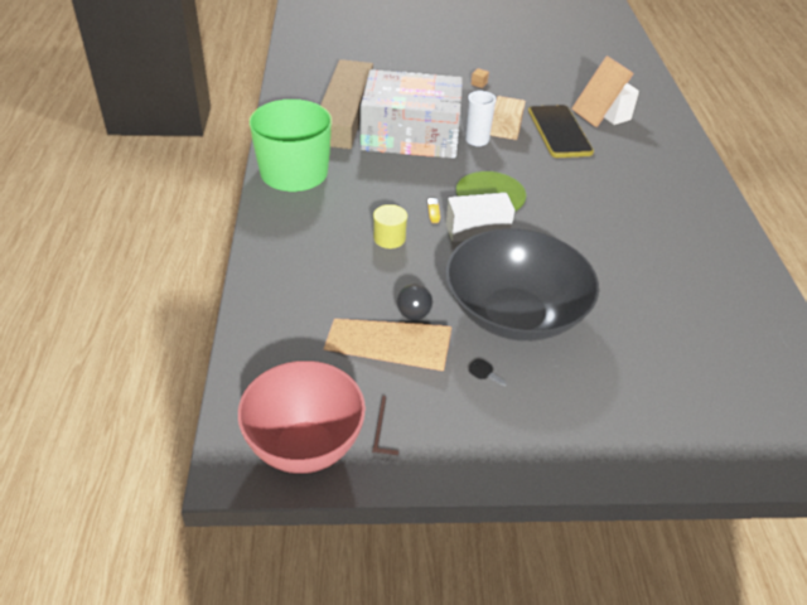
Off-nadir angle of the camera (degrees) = 46
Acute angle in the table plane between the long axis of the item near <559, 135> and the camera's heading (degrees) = 11
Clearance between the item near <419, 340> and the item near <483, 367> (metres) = 0.03
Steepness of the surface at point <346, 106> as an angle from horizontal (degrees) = 0
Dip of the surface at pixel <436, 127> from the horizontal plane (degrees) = 90
